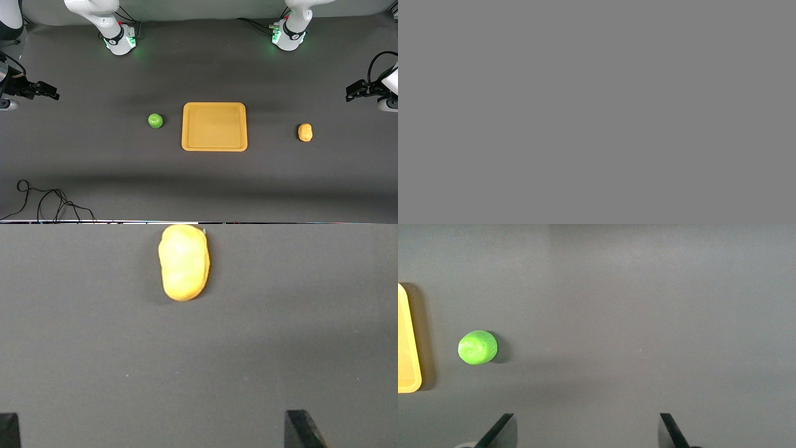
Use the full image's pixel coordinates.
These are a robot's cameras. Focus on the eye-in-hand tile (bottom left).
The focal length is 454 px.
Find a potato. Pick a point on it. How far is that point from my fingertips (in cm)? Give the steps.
Where the fingertips would meet: at (153, 440), depth ≈ 16.4 cm
Potato: at (185, 261), depth ≈ 53.5 cm
Forward = object depth - fingertip depth = 53.5 - 16.4 = 37.1 cm
Right of the fingertips ≈ 1.4 cm
Down from the fingertips ≈ -7.2 cm
Total distance = √(forward² + right² + down²) = √(37.1² + 1.4² + (-7.2)²) = 37.8 cm
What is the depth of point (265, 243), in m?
0.578
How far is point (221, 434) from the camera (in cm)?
62.1
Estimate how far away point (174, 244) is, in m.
0.536
